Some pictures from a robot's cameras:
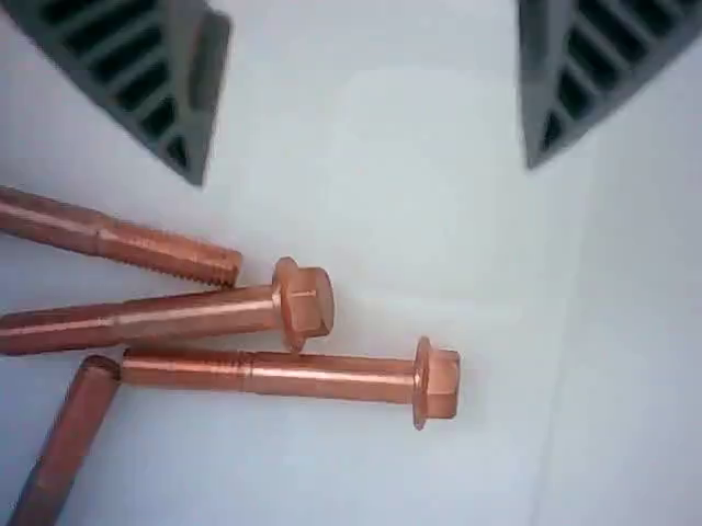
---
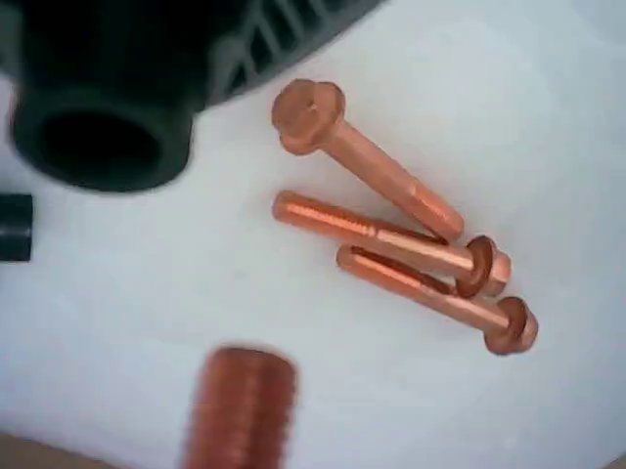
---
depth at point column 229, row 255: 127 mm
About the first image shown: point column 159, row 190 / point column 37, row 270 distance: 62 mm
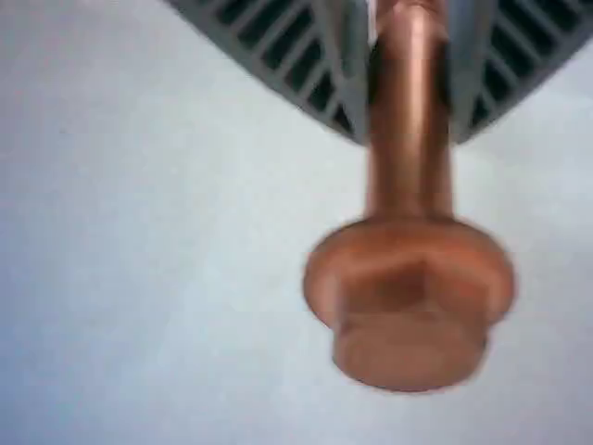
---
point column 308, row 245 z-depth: 147 mm
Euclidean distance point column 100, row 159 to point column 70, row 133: 10 mm
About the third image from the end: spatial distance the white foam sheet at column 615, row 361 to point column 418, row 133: 138 mm
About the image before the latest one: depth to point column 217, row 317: 129 mm
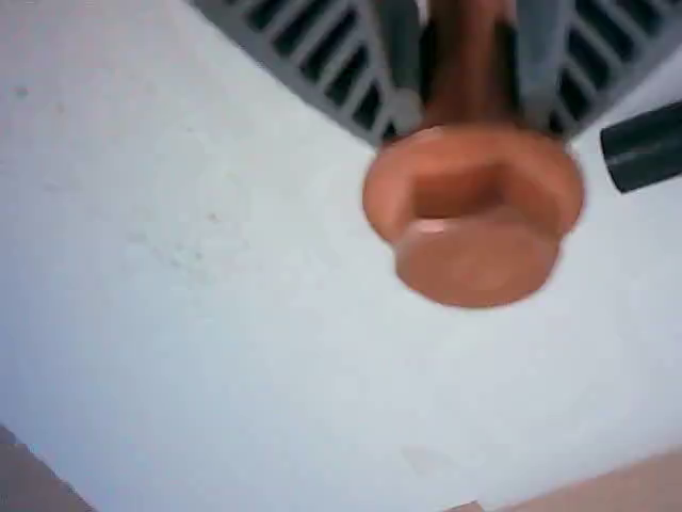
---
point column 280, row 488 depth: 210 mm
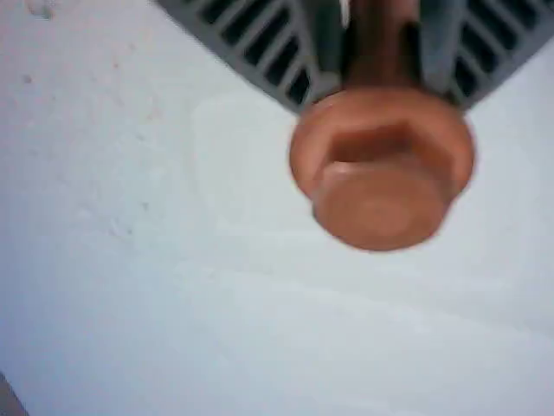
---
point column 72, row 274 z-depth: 210 mm
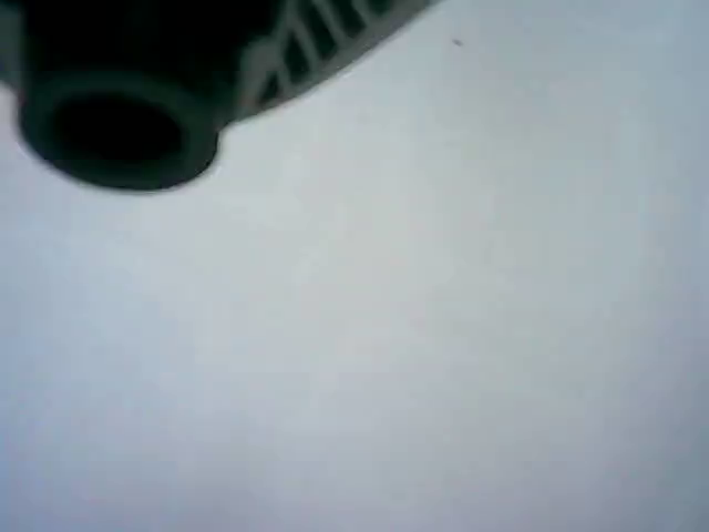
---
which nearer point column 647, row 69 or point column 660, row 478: point column 647, row 69
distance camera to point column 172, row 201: 214 mm
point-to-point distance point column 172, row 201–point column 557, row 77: 162 mm
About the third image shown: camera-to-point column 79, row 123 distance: 117 mm
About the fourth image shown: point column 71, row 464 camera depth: 196 mm
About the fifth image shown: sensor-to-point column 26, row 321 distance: 195 mm
